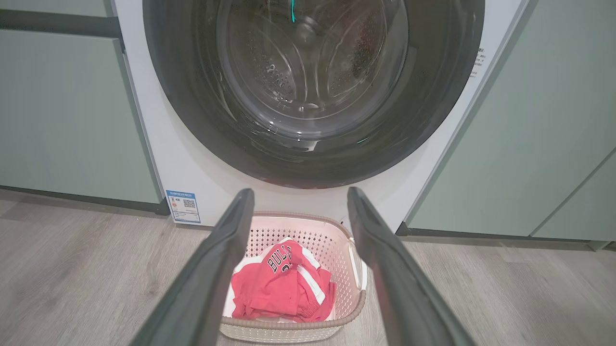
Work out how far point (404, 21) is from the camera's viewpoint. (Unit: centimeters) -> About 34.0 cm from the camera.
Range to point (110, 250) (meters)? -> The depth is 0.578 m.
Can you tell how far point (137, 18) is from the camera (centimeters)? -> 34.3 cm from the camera.
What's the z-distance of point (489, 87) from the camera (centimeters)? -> It's about 42.6 cm away.
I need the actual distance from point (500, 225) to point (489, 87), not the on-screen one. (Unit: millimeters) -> ~451 mm
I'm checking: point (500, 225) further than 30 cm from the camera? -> yes
